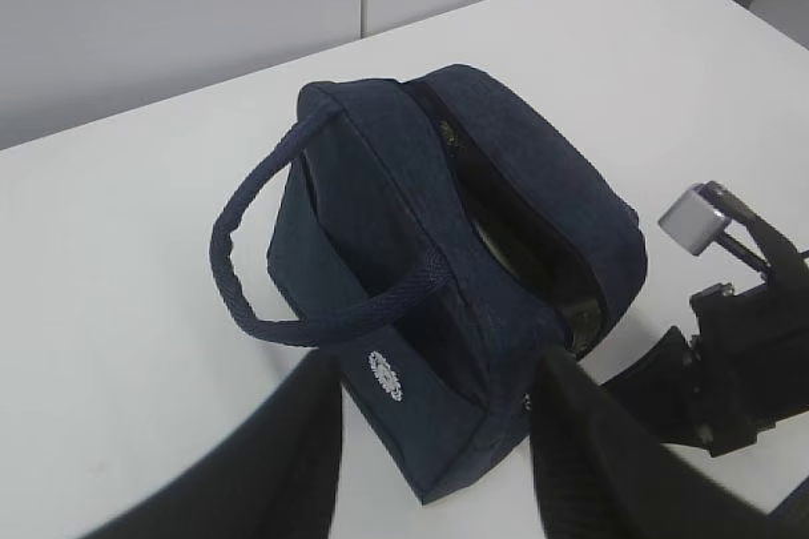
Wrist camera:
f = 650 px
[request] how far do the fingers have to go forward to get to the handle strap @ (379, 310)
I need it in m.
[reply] ~0.17 m.
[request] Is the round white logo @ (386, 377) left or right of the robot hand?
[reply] Left.
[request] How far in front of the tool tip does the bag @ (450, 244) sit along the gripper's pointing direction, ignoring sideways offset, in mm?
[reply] ~177 mm.
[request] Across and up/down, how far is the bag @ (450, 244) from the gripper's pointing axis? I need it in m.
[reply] 0.01 m to the right / 0.04 m down.
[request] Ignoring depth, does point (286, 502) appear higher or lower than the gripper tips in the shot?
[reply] Lower.
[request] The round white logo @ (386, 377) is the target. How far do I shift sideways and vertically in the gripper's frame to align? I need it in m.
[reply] 0.03 m to the left / 0.13 m down.
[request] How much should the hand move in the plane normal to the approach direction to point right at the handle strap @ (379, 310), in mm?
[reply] 26 mm to the left / 70 mm down.
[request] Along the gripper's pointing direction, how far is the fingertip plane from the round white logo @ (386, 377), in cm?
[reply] ~21 cm.
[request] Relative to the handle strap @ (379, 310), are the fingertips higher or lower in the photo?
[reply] Lower.
